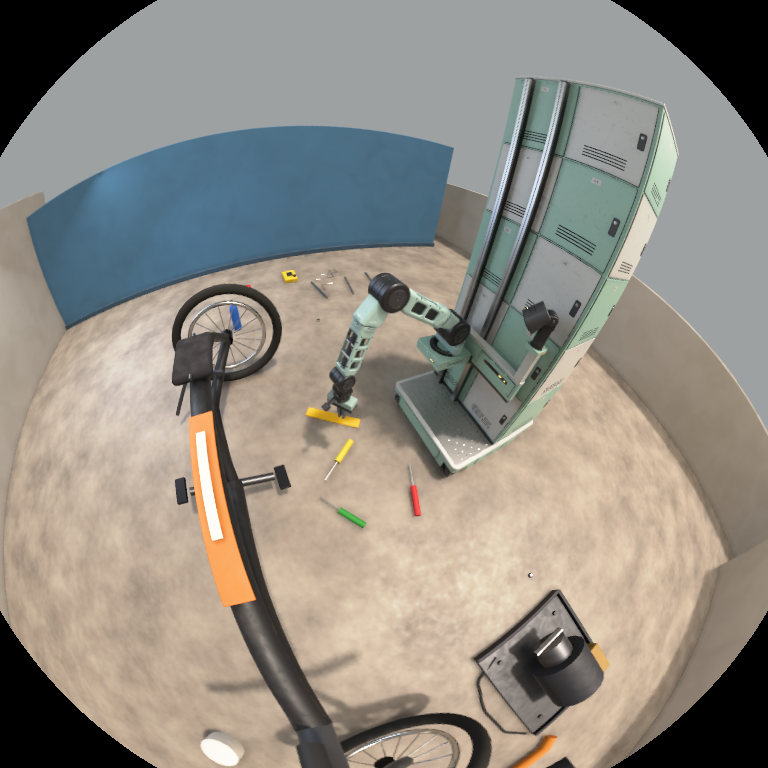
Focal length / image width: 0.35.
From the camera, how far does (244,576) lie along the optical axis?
1.329ft

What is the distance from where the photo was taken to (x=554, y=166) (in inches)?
20.95

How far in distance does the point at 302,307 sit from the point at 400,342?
89.0 centimetres

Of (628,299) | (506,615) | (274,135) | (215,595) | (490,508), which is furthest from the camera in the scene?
(628,299)

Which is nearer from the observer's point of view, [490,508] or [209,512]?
[209,512]

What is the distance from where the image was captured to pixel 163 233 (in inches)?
72.85

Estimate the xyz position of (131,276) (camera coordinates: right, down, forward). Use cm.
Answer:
(-285.7, -121.6, 190.5)

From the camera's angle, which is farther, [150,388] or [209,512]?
[150,388]

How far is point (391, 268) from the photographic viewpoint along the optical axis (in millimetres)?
2876

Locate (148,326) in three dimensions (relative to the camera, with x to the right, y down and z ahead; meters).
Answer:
(-2.174, -0.531, 1.771)

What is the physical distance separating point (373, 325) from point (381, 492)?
790mm

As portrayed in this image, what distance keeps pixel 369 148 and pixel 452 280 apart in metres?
1.897

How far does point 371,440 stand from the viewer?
4.519ft

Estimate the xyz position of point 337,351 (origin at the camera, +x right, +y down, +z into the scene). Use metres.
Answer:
(-0.317, -0.221, 1.805)

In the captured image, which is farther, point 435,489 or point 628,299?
point 628,299

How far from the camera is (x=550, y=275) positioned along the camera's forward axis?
2.390 ft

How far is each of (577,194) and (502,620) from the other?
5.414 feet

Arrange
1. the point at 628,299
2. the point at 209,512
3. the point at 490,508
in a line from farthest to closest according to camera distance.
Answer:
the point at 628,299 > the point at 490,508 > the point at 209,512

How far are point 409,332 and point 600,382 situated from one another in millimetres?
1954

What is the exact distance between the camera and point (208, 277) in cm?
241.5

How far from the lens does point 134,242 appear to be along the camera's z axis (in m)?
1.692

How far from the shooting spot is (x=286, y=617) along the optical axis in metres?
0.737

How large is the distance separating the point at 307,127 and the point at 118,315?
2849 millimetres
